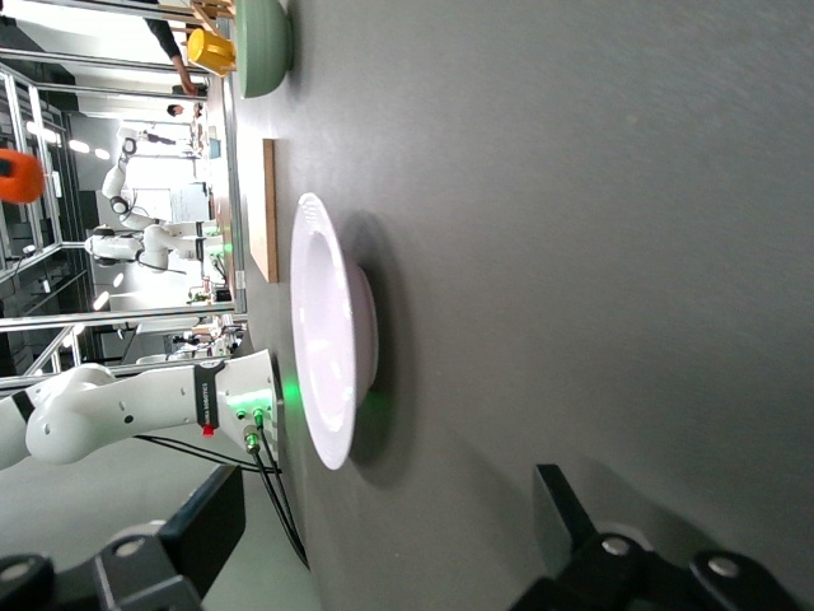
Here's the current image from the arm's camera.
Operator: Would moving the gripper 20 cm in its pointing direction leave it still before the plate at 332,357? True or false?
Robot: True
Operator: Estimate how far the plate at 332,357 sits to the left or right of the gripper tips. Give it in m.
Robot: Left by 0.06 m
